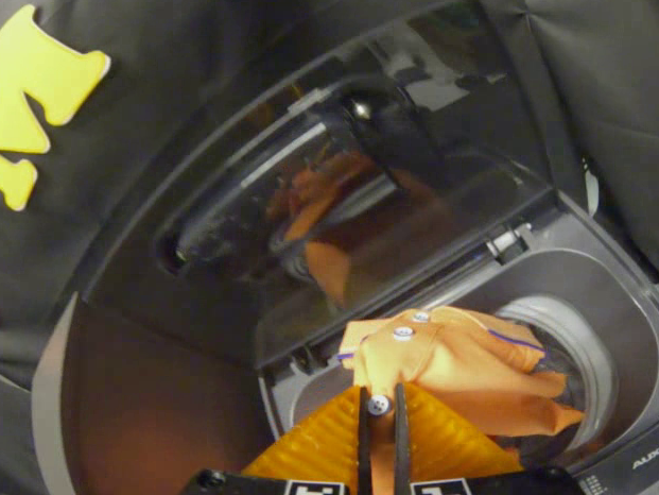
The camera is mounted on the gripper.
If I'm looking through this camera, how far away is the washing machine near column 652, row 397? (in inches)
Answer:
5.0 in
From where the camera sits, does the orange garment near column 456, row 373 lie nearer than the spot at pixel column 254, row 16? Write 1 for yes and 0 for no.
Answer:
1
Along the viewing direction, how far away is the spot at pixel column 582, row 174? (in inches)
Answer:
24.4 in
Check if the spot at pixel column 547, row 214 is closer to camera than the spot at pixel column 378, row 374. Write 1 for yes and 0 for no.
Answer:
0
